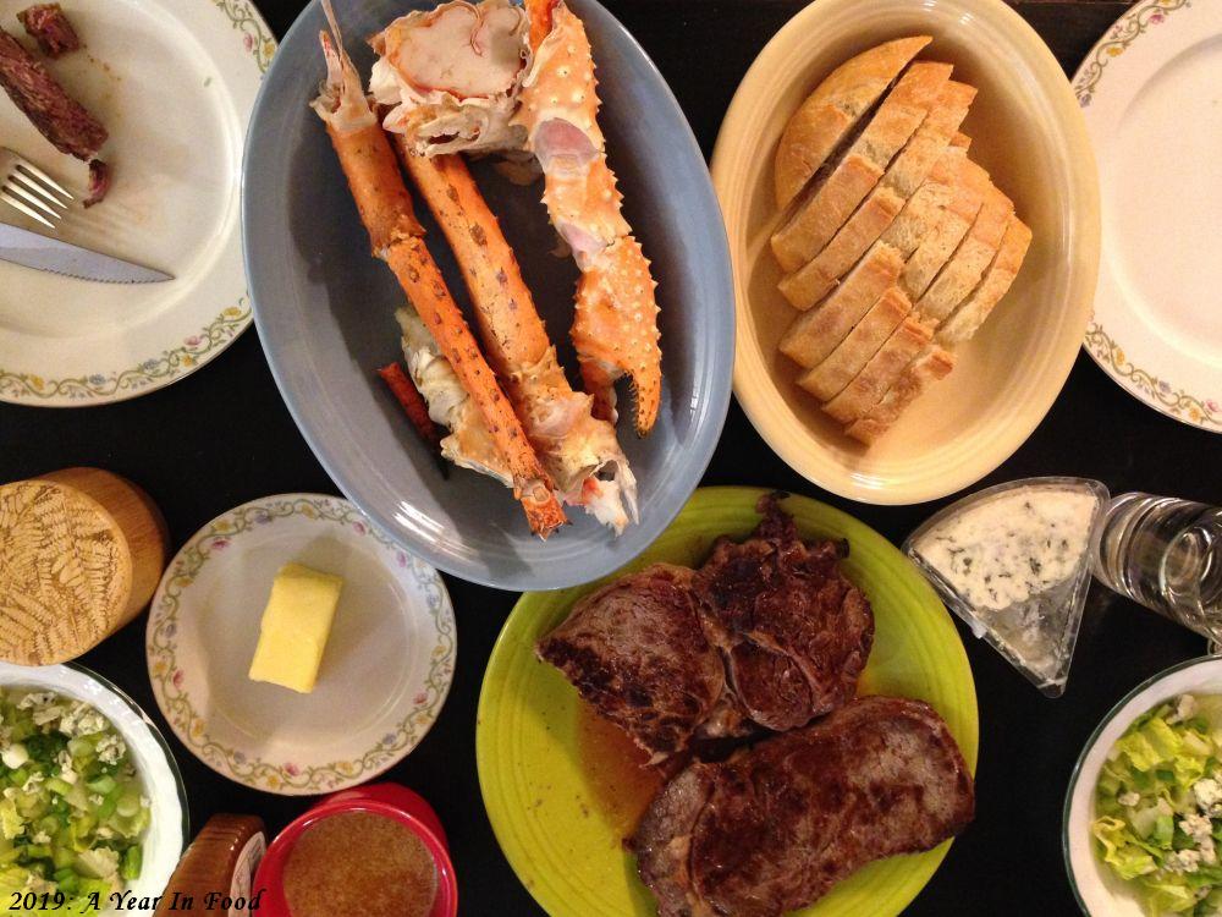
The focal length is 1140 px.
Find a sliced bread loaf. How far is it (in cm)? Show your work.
Position in the image: (884, 198)
Endpoints: (798, 301), (974, 88)
Size in pixels = √((974 - 798)² + (301 - 88)²) = 276 px
True size ≈ 13.5 cm
Depth = focal length × true size / size in pixels = 1140 × 13.5 / 276 = 55.8 cm
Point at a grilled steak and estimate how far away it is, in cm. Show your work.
Position in the image: (719, 633)
Endpoints: (567, 675), (868, 607)
Size in pixels = √((868 - 567)² + (675 - 607)²) = 309 px
True size ≈ 16.5 cm
Depth = focal length × true size / size in pixels = 1140 × 16.5 / 309 = 60.9 cm
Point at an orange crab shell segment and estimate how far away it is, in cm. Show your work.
Position in the image: (620, 329)
Endpoints: (612, 246), (639, 434)
Size in pixels = √((639 - 612)² + (434 - 246)²) = 190 px
True size ≈ 8.5 cm
Depth = focal length × true size / size in pixels = 1140 × 8.5 / 190 = 51.0 cm
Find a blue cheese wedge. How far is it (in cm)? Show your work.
Position in the image: (1018, 569)
Endpoints: (998, 488), (1045, 691)
Size in pixels = √((1045 - 998)² + (691 - 488)²) = 208 px
True size ≈ 11.4 cm
Depth = focal length × true size / size in pixels = 1140 × 11.4 / 208 = 62.5 cm
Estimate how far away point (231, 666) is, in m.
0.64
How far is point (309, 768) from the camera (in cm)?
63.2
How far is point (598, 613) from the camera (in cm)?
60.6
